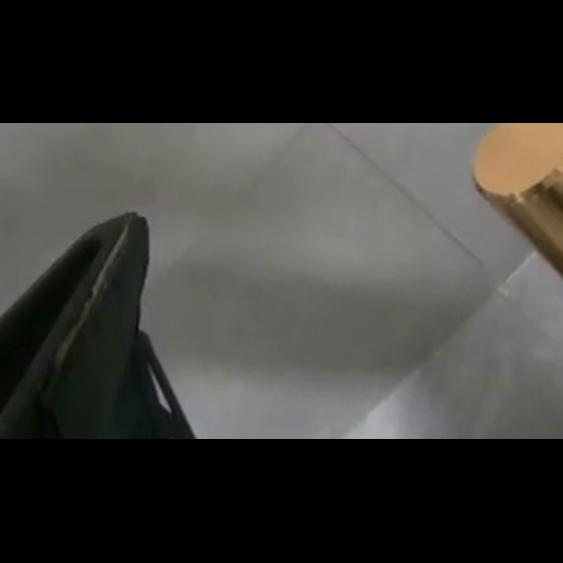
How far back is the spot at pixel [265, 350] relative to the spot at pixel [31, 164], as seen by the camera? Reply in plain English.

About 22.3 centimeters further away.

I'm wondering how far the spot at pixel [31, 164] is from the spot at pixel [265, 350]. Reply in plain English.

Around 34.9 centimeters, point to point.

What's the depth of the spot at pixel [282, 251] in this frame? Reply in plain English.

It's roughly 75.9 centimeters from the lens.

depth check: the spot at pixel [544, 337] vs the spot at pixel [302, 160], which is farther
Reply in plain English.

My answer is the spot at pixel [544, 337].

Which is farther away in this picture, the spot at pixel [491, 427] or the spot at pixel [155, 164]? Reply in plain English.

I think the spot at pixel [491, 427].

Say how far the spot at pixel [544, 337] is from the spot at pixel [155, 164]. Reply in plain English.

About 51.0 centimeters.

